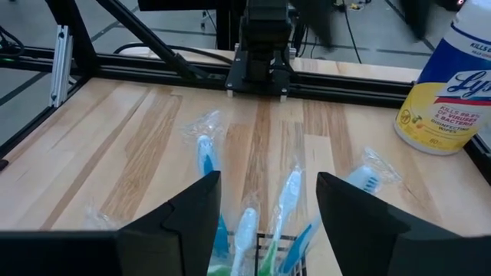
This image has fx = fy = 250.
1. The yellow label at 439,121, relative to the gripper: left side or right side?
right
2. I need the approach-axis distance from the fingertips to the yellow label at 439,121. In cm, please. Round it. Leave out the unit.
26
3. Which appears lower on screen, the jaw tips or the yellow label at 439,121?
the jaw tips
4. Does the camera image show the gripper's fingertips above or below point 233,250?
above
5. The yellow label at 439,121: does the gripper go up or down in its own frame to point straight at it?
down
